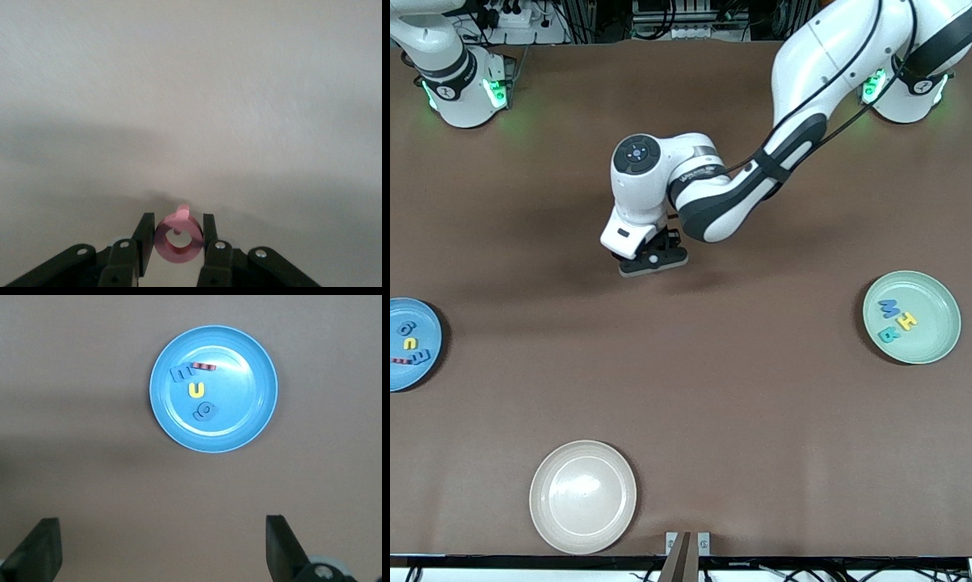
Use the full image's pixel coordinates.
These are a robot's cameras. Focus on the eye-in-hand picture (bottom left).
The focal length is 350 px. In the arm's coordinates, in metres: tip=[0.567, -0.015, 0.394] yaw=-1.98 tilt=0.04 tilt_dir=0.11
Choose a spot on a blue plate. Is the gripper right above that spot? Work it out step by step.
Blue plate: pixel (243, 411)
Going straight down, the gripper lands at: (182, 411)
Gap right in the picture ≈ 0.098 m
Gap up in the picture ≈ -0.001 m
Picture right, in the arm's axes = (cos(yaw), sin(yaw)) = (cos(-1.98), sin(-1.98)) = (-0.398, -0.917)
Picture up, in the arm's axes = (-sin(yaw), cos(yaw)) = (0.917, -0.398)
Move = gap right × picture right + gap up × picture up = 0.098 × (-0.398, -0.917) + (-0.001) × (0.917, -0.398) = (-0.040, -0.089) m
Target = tip + move = (0.567, -0.015) + (-0.040, -0.089) = (0.527, -0.104) m
Distance to move = √((-0.040)² + (-0.089)²) = 0.098 m
Lined up (within 0.02 m)? 0.098 ≥ 0.02, so no
